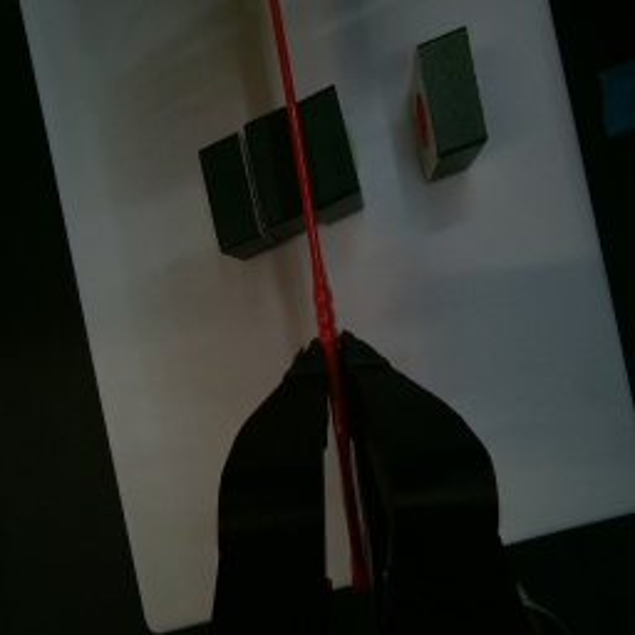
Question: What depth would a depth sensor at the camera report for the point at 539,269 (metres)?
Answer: approx. 0.188 m

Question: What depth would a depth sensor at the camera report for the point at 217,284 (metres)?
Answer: approx. 0.208 m

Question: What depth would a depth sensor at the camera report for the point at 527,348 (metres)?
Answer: approx. 0.189 m

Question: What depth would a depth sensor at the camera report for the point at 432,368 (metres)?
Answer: approx. 0.195 m

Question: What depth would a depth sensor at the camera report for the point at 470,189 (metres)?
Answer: approx. 0.191 m

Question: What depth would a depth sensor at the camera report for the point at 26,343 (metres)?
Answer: approx. 0.221 m

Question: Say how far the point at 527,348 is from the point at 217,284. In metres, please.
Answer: approx. 0.160 m

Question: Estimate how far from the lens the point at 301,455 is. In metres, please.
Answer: approx. 0.078 m

